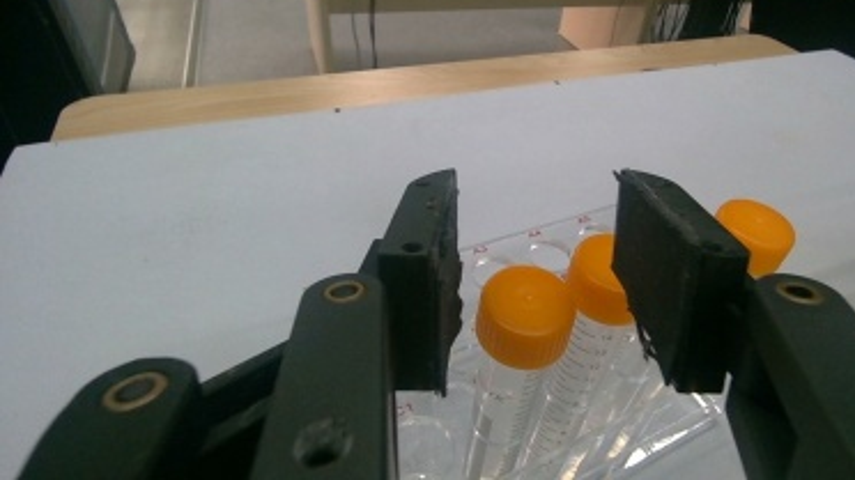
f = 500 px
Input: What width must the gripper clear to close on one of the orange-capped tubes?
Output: 2.1 cm
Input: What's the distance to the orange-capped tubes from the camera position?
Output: 10.3 cm
